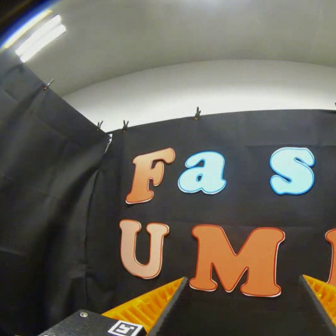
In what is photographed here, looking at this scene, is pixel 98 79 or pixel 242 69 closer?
pixel 242 69

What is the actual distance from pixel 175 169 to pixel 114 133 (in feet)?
2.821

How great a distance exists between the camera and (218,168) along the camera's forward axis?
0.968m

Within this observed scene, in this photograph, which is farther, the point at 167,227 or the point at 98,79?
the point at 98,79

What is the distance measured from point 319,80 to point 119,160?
226.4 centimetres

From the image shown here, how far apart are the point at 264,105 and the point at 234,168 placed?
4.117ft

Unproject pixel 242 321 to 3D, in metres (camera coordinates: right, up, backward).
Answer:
(0.215, -0.644, -0.525)

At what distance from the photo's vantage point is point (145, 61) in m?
2.692

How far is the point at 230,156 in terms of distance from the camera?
3.201 feet

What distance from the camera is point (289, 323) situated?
1.414 feet

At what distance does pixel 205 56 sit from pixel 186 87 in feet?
2.239

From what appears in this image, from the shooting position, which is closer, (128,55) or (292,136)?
(292,136)

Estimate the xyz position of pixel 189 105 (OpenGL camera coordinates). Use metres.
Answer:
(0.182, 0.764, -2.114)

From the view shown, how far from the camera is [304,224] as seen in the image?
1.999 feet

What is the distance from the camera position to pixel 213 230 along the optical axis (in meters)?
0.788

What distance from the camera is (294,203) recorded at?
0.675 meters

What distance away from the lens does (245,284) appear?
60.5 centimetres

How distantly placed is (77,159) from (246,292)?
53.14 inches

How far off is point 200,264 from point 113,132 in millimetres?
1410

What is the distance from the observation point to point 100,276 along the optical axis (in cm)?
100.1

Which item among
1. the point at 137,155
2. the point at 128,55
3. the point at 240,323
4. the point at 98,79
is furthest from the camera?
the point at 98,79

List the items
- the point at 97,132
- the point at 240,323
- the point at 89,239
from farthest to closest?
the point at 97,132 > the point at 89,239 > the point at 240,323

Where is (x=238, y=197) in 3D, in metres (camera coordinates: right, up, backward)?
(0.291, -0.142, -0.824)
